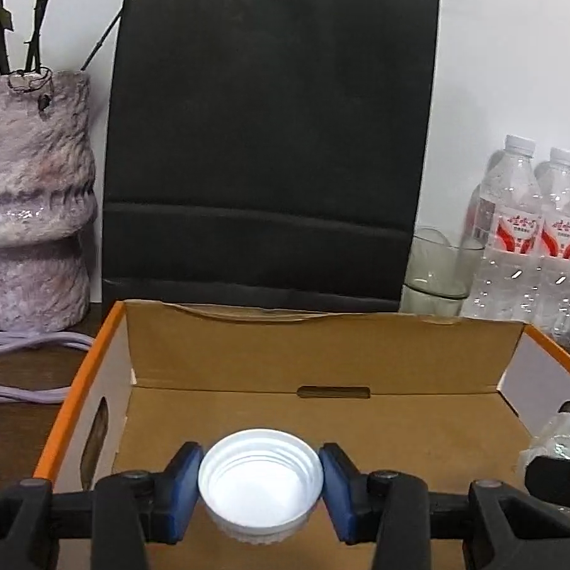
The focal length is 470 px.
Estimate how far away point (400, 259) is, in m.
0.37
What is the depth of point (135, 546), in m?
0.07
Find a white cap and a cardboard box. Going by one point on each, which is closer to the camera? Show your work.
White cap: pixel (260, 482), depth ≈ 13.4 cm
Cardboard box: pixel (487, 432), depth ≈ 32.9 cm
Compare the depths: 13.4 < 32.9
Closer to the camera: white cap
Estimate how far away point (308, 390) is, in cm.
35.9
